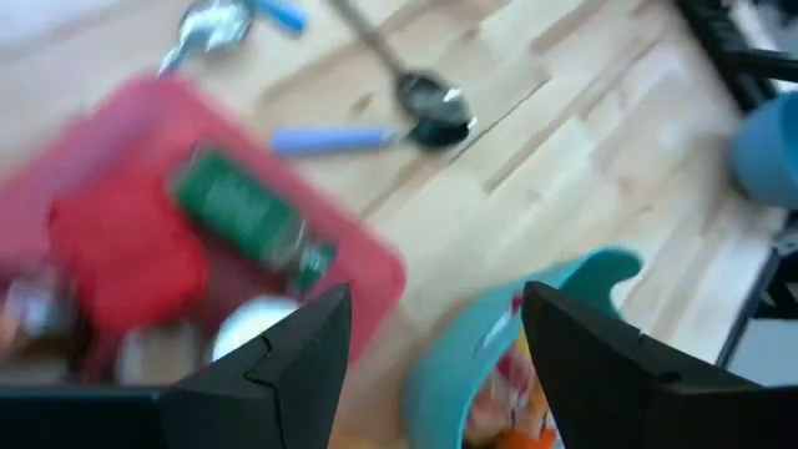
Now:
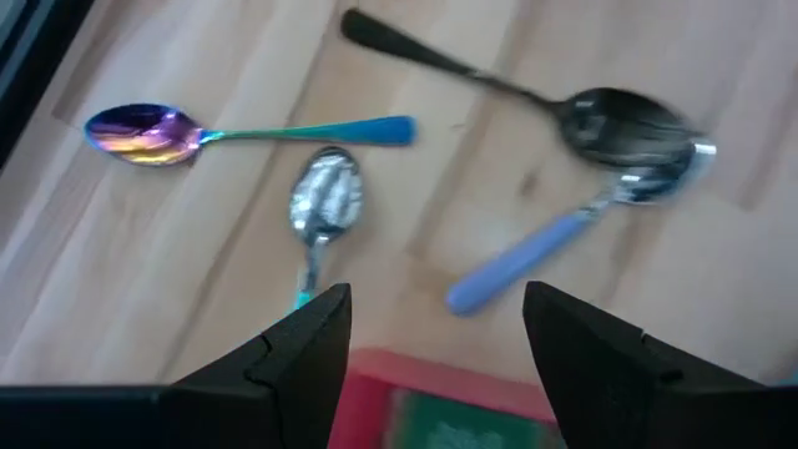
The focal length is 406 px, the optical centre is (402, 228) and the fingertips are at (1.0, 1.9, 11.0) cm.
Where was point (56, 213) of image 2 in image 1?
out of view
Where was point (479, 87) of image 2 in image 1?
[357, 34]
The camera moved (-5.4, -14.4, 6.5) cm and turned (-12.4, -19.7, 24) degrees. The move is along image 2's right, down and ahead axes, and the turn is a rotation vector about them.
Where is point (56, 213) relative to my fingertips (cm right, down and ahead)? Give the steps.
In image 1: out of view, so can't triangulate
Depth by eye ≈ 23.3 cm
Right of the camera ≈ -20.2 cm
Down from the camera ≈ -0.9 cm
From the fingertips = (right, down, depth) - fingertips = (-20.2, -0.9, 23.3) - (1.0, 1.9, 11.0) = (-21.2, -2.8, 12.3) cm
If I closed now, would that point be between the fingertips? no
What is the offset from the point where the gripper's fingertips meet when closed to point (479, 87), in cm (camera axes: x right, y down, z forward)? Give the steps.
In image 1: (357, 34)
Lens distortion: small
Without the rotation = (357, 34) rotated by (12.4, 19.7, -24) degrees = (393, -71)
Parallax in y = -71 - 87 = -158 px
Pixels from centre = -71 - 228 = -299 px
Depth = (focal length · move down - pixels from centre · move ahead) / parallax = (406 · (-14.4) - (-299) · 6.5) / (-158) = (-5846.4 - (-1943.5)) / (-158) = -3902.9 / (-158) = 24.7 cm
Right of the camera = (x - centre x) · depth / focal length = (479 - 402) · 24.7 / 406 = 4.7 cm
Down from the camera = (y - centre y) · depth / focal length = (87 - 228) · 24.7 / 406 = -8.6 cm
From the fingertips = (right, down, depth) - fingertips = (4.7, -8.6, 24.7) - (1.0, 1.9, 11.0) = (3.7, -10.5, 13.7) cm
If I closed now, would that point be between the fingertips? no
